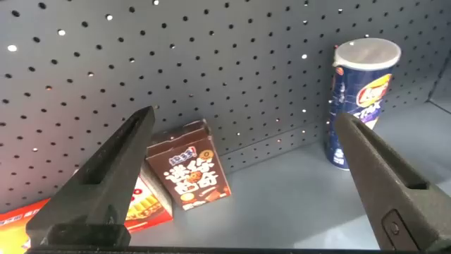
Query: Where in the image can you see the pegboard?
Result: (x=232, y=63)
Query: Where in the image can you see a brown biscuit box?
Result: (x=188, y=173)
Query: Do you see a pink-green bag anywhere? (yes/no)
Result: no
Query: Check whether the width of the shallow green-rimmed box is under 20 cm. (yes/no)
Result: I don't see the shallow green-rimmed box anywhere in the frame.
